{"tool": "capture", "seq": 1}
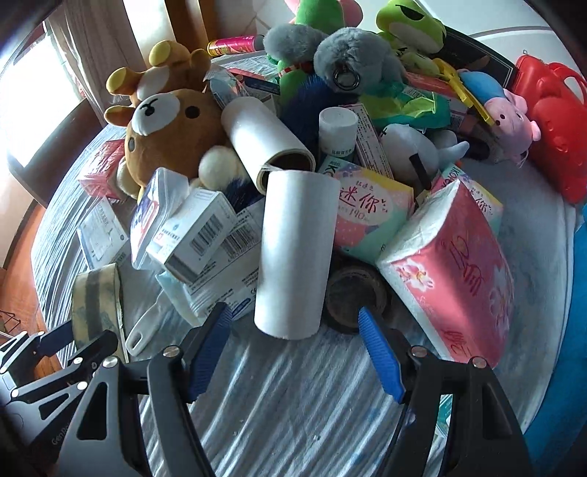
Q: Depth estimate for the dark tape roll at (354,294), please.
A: Roughly 17.3 centimeters.
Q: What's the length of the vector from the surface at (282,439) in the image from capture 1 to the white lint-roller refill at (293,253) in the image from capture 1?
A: Roughly 14.3 centimeters.
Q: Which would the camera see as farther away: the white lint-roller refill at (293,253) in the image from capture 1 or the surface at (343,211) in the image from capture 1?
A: The surface at (343,211) in the image from capture 1.
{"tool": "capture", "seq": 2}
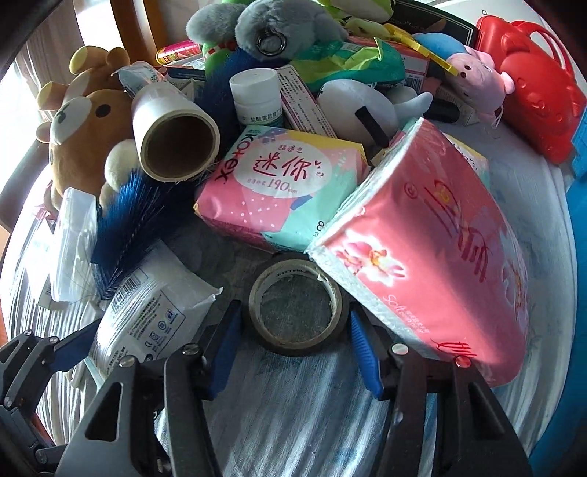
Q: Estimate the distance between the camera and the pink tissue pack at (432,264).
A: Roughly 5.1 centimeters.
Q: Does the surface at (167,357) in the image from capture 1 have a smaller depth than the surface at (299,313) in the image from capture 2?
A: Yep.
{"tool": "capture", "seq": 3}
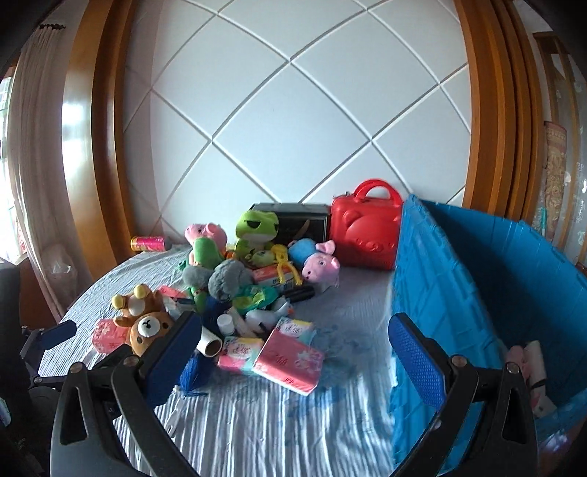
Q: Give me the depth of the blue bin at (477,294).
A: Roughly 15.3 centimeters.
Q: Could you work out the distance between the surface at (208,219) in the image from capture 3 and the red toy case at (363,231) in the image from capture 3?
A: Roughly 61.7 centimeters.
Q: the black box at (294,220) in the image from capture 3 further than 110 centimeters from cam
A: Nope.
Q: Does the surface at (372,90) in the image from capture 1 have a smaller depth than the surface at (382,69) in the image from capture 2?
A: Nope.
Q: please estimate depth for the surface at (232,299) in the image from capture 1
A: Roughly 15.3 centimeters.
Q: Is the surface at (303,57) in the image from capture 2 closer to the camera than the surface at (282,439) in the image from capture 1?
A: Nope.
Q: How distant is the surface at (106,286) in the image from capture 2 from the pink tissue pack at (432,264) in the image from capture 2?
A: Roughly 18.3 centimeters.
